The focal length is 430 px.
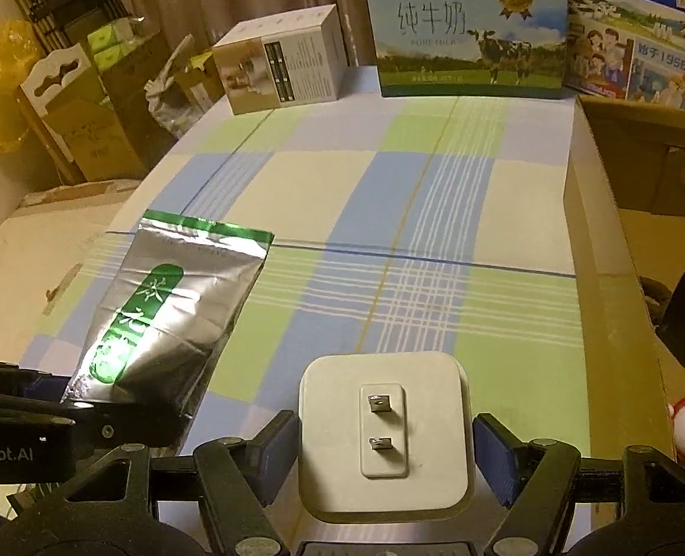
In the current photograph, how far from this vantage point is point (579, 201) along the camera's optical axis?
1.092 feet

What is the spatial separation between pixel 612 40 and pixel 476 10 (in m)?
0.20

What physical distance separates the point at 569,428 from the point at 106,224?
3.824ft

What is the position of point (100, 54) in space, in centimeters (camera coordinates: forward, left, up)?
(119.2, 83.1, 76.9)

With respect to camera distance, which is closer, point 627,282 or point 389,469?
point 389,469

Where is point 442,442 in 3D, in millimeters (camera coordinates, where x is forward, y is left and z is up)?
(118, -28, -47)

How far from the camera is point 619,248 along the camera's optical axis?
216mm

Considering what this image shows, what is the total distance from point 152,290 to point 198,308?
0.03 meters

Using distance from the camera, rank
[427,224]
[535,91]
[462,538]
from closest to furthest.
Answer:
[462,538] → [427,224] → [535,91]

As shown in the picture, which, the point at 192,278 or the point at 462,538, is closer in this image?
the point at 192,278

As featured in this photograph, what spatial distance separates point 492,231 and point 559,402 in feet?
0.61

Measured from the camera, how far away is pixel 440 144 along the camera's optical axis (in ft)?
1.72

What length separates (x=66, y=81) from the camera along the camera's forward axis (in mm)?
1179

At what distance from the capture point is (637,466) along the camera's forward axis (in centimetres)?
6.8

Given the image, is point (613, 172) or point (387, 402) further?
point (613, 172)

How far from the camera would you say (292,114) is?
0.65 meters

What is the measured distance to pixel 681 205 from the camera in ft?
1.18

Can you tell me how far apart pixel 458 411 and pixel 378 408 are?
2.4 cm

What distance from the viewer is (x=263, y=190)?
20.92 inches

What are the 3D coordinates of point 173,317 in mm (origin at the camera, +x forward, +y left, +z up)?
(173, 70, -15)

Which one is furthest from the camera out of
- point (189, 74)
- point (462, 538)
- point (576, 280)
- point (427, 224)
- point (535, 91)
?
point (189, 74)

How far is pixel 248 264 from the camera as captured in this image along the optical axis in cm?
19.0

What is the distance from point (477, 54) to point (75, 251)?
1060 mm
